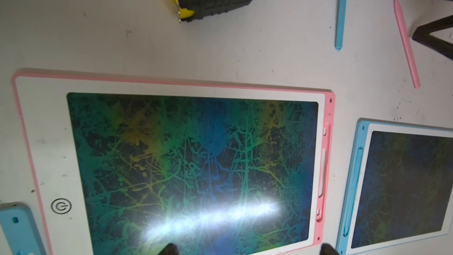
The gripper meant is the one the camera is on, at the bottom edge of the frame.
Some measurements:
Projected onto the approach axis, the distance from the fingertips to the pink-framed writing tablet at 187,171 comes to 9 centimetres.
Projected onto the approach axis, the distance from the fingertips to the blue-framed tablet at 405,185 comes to 18 centimetres.
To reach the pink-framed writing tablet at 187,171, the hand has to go left.
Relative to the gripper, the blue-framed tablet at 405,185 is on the right.
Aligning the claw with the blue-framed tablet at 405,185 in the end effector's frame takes 26 centimetres to the right and 9 centimetres down.
